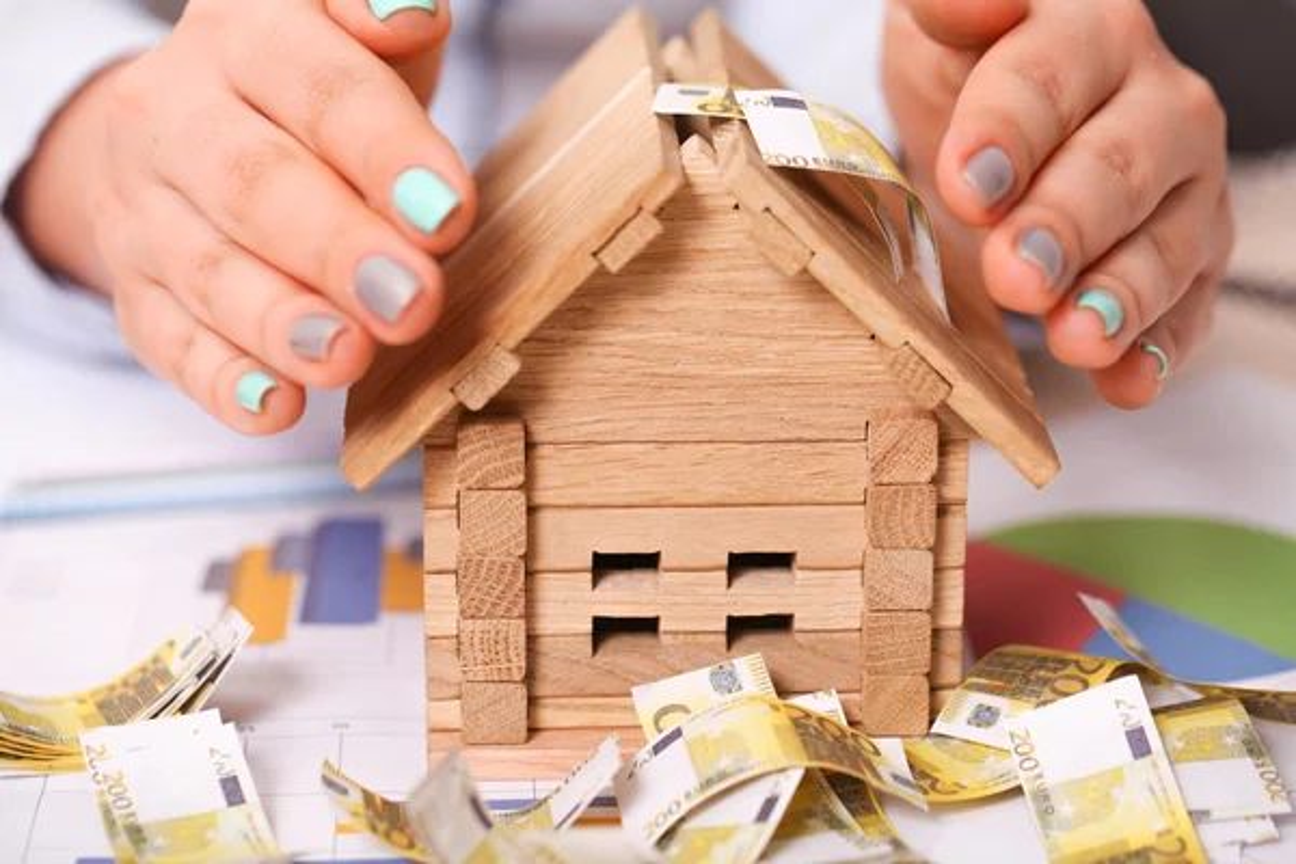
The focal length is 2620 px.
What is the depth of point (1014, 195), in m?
0.498
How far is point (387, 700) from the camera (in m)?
0.528
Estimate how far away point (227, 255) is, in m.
0.509
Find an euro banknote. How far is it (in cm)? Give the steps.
Location: (744, 759)
Edges: (616, 778), (906, 767)
Apparent size = √((906 - 616)² + (778 - 767)²) = 290 px
True size ≈ 5.3 cm
Depth = focal length · true size / apparent size = 2620 · 5.3 / 290 = 47.9 cm
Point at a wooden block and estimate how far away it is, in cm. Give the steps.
Location: (694, 536)
Edges: (530, 536), (862, 536)
Apparent size = 862 - 530 = 332 px
True size ≈ 6.4 cm
Depth = focal length · true size / apparent size = 2620 · 6.4 / 332 = 50.5 cm
